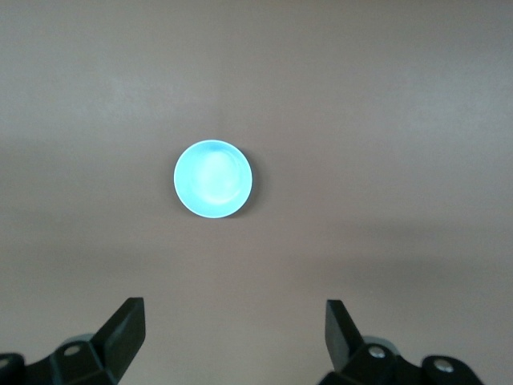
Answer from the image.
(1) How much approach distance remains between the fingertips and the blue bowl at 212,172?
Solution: Around 35.7 centimetres
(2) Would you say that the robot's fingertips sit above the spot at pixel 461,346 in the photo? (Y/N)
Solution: Y
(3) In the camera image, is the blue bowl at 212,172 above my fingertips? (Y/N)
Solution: Y
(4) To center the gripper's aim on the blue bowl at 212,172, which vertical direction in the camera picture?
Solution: Up
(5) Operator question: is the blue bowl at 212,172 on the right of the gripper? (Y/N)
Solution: N
